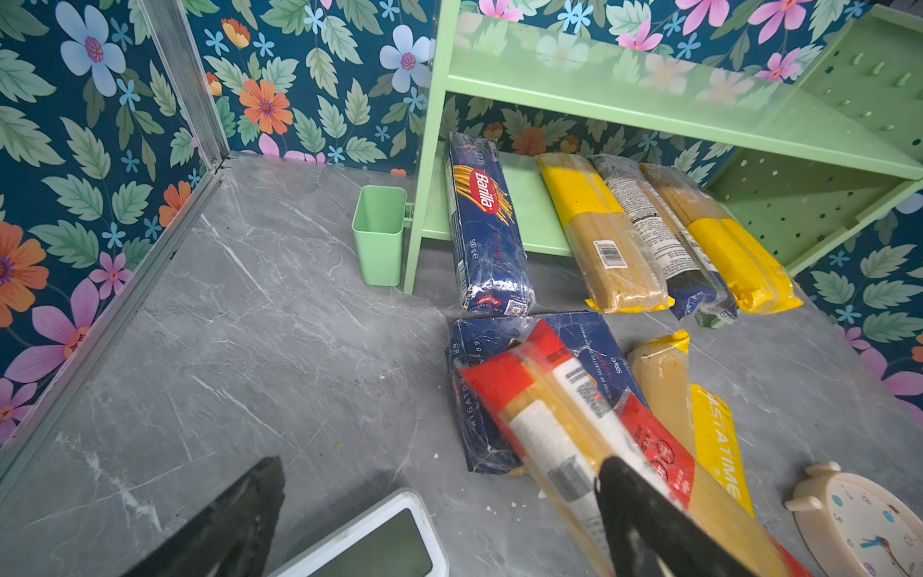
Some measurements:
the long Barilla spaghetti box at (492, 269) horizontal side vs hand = right
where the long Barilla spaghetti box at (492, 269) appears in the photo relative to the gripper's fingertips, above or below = above
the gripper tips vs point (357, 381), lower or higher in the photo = lower
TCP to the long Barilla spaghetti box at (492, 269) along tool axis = 21 centimeters
